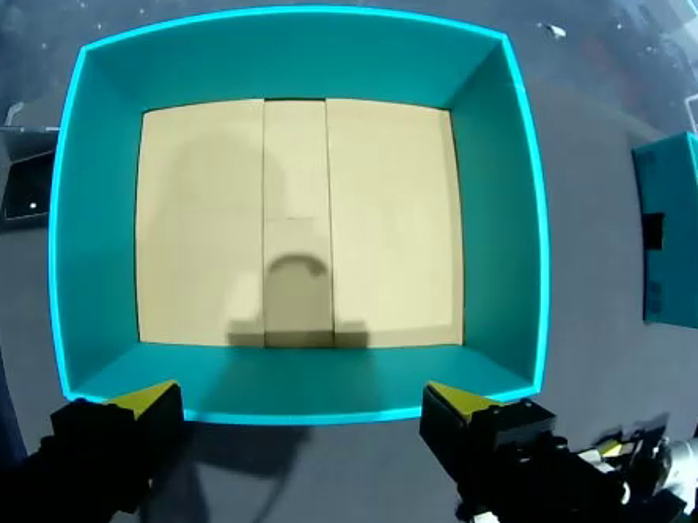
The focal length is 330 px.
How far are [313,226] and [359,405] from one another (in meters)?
0.184

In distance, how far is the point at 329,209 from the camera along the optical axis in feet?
1.092

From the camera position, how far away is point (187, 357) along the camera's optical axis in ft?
0.912

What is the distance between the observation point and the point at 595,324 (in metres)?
0.387

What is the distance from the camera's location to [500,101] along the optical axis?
24.6 centimetres

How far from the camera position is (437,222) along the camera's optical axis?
0.348 m

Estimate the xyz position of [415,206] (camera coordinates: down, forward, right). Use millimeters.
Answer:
(-58, 345, 71)

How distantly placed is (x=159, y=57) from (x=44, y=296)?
1.065ft

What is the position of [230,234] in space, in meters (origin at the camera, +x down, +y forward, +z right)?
(-0.027, 0.319, -0.119)

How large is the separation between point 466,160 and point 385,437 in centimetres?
31.9

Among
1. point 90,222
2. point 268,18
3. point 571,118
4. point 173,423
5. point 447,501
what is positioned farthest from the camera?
point 571,118

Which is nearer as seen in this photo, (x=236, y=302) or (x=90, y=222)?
(x=90, y=222)

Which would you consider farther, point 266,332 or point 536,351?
point 266,332

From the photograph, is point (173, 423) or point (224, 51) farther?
point (224, 51)

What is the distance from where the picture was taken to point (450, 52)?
247 mm

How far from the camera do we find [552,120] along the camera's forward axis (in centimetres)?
37.8

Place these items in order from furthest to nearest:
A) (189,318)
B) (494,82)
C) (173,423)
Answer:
(189,318)
(494,82)
(173,423)

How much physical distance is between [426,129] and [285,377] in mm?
294

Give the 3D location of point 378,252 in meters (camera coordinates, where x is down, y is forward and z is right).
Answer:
(-0.010, 0.339, 0.030)

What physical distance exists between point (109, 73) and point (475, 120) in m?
0.359

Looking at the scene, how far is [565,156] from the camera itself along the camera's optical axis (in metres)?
0.380

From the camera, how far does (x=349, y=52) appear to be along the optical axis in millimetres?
253

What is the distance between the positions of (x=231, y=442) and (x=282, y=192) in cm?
28.2
